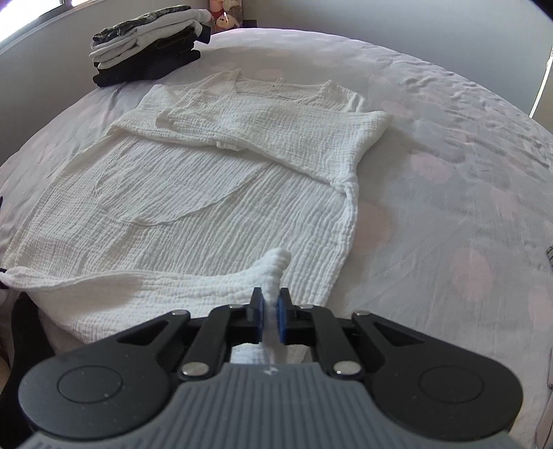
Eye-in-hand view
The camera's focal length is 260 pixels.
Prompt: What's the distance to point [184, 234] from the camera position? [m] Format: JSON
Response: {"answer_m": 0.271}

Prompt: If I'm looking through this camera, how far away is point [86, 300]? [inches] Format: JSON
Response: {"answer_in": 6.8}

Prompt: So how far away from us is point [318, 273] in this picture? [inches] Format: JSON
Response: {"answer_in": 9.4}

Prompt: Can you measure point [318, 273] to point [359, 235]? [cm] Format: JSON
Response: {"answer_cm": 7.0}

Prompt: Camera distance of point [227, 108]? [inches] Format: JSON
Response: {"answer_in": 16.2}

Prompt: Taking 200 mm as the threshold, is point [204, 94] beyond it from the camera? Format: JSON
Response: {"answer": true}

